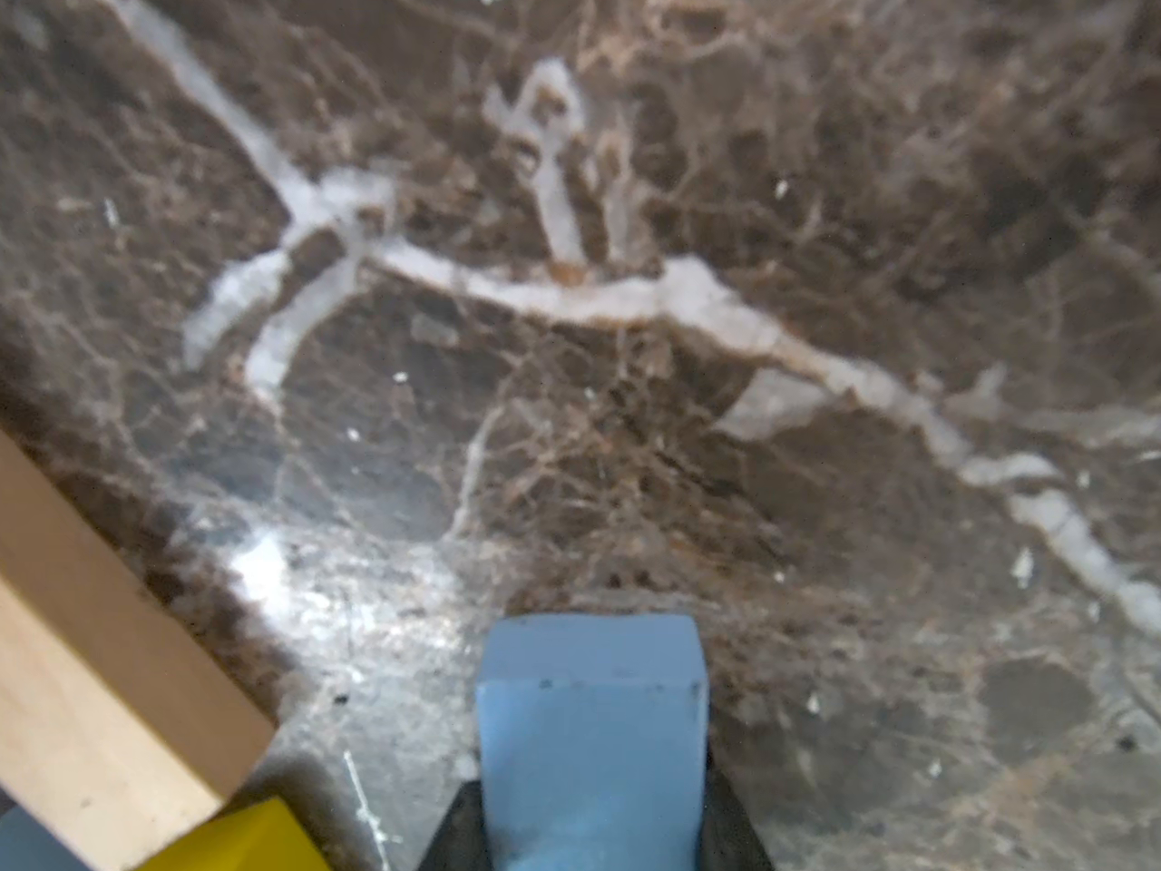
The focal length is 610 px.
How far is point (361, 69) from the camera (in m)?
0.070
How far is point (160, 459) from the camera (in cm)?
8.4
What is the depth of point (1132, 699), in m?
0.089
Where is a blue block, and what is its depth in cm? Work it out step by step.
Pixel: (588, 688)
Edge pixels: (485, 813), (700, 813)
Apparent size = 700 − 485 = 215 px
Physical size ≈ 2.8 cm
Depth = focal length × physical size / apparent size = 610 × 2.8 / 215 = 7.9 cm
